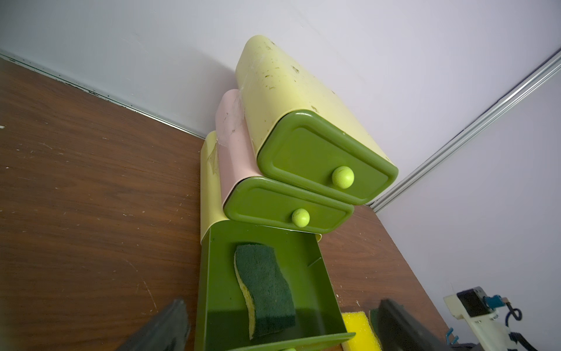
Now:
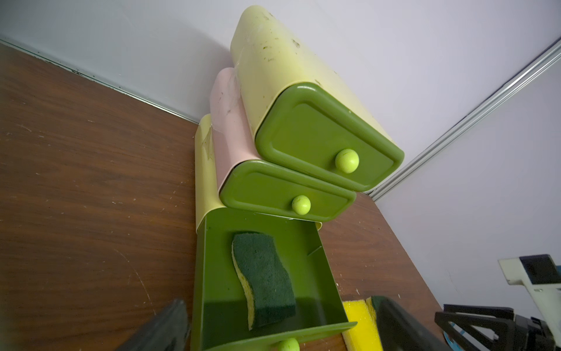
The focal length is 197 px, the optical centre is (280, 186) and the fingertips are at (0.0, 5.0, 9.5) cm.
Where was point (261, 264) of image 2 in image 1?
[262, 275]
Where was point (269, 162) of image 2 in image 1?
[270, 179]
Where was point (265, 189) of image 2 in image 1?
[266, 203]
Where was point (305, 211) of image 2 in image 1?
[304, 224]
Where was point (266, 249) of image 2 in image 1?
[267, 260]
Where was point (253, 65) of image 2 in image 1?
[256, 91]
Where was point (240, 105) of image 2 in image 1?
[244, 125]
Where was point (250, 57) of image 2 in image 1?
[253, 83]
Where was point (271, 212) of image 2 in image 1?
[272, 224]
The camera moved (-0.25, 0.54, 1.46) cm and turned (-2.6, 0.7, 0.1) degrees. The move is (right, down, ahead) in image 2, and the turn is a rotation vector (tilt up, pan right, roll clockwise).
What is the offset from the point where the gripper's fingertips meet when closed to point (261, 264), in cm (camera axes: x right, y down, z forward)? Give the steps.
In image 1: (262, 275)
Lens distortion: small
Without the rotation = (262, 275) rotated by (2.6, -0.7, -0.1) degrees = (260, 265)
Disparity in x = 260 - 261 = -1 px, too small to triangulate
Estimated depth ≈ 27.0 cm
Right of the camera ≈ -2.6 cm
Down from the camera ≈ 10.0 cm
Offset = (right, down, depth) - fingertips = (-2.6, 10.0, 27.0) - (0.0, 5.0, 9.5) = (-2.6, 5.0, 17.5) cm
If I closed now, would that point be between the fingertips? no
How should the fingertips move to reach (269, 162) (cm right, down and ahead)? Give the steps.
In image 1: (270, 179)
Lens distortion: small
Without the rotation = (270, 179) rotated by (2.6, -0.7, -0.1) degrees = (268, 170)
Disparity in y = 170 - 162 = 8 px, too small to triangulate
Estimated depth ≈ 19.5 cm
Right of the camera ≈ -1.1 cm
Down from the camera ≈ -2.2 cm
Offset = (right, down, depth) - fingertips = (-1.1, -2.2, 19.5) - (0.0, 5.0, 9.5) = (-1.1, -7.2, 10.0) cm
If I closed now, would that point be between the fingertips? no
